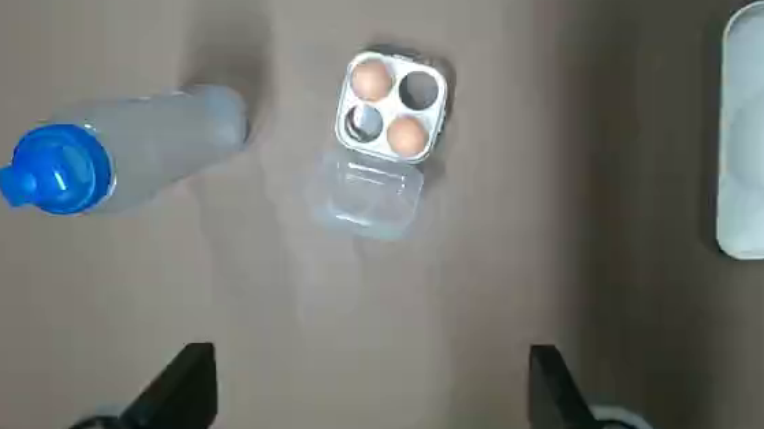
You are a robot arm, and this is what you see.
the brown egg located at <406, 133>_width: 1.7 inches
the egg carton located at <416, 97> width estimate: 4.3 inches
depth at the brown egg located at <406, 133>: 21.2 inches
